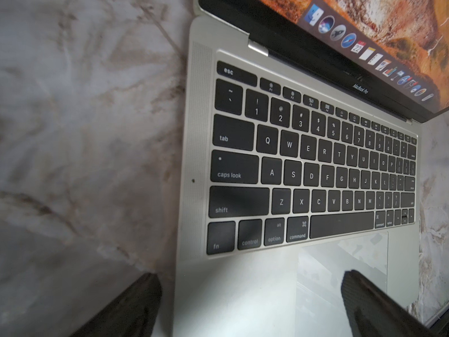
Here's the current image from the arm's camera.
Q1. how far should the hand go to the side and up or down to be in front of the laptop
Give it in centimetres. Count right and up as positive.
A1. 4.5, 6.8

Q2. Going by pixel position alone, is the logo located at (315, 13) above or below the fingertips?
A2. above

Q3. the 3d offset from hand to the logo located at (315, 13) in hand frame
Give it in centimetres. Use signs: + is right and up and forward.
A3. 3.7, 11.4, 7.3

